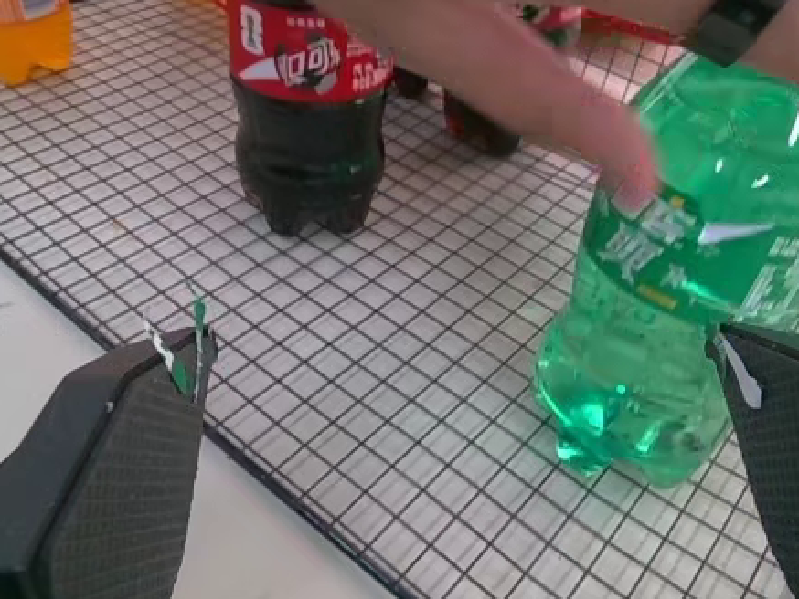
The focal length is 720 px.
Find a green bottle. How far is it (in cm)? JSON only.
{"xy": [699, 263], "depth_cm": 17.0}
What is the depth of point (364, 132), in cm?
28.0
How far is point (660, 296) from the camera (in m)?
0.180
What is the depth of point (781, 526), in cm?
8.3
